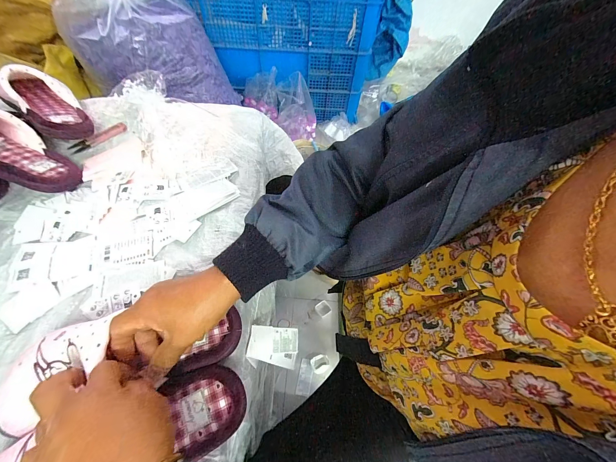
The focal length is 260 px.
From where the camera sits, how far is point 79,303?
346 millimetres

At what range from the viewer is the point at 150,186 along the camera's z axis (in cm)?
42.2

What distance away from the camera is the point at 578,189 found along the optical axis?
0.13 metres

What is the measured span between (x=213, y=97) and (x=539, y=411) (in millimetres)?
1088

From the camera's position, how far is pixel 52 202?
411 millimetres

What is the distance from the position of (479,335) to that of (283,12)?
1166mm

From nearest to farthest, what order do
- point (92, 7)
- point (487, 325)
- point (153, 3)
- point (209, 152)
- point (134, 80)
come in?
1. point (487, 325)
2. point (209, 152)
3. point (134, 80)
4. point (92, 7)
5. point (153, 3)

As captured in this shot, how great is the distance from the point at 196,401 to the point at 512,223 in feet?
1.05

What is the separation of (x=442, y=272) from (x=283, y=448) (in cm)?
38.0

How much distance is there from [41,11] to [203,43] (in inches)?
17.97

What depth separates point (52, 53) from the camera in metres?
0.81

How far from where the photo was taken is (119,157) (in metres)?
0.46

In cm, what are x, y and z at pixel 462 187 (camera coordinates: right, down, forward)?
(9.2, -2.6, 15.8)

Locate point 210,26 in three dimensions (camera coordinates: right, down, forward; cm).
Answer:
(-34.6, -72.3, 93.6)

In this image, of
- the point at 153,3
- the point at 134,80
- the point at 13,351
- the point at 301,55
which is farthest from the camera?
the point at 301,55

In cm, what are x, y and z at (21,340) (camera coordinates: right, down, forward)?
(-34.8, 13.4, 32.1)

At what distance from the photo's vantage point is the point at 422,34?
1500 millimetres

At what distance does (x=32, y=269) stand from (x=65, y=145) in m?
0.23

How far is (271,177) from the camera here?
65.5 cm

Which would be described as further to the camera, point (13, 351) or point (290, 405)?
point (290, 405)

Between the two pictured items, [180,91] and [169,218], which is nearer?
[169,218]

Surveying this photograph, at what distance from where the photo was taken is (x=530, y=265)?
15.1 cm

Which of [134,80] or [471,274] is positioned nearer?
[471,274]
